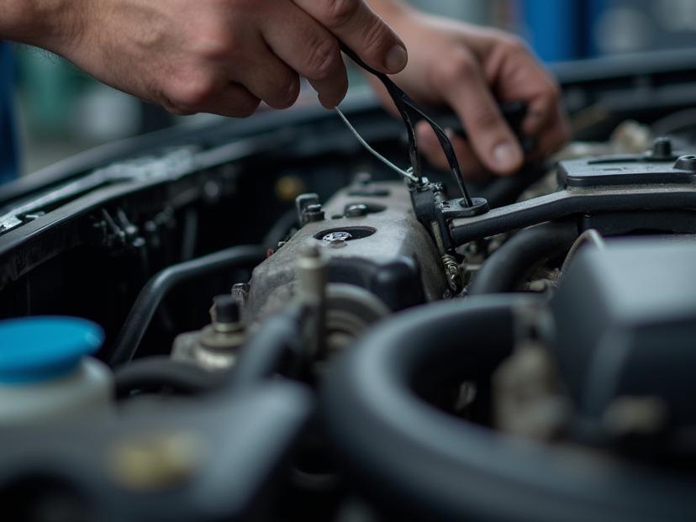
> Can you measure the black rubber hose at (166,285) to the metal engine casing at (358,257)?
Somewhere around 16.9 centimetres.
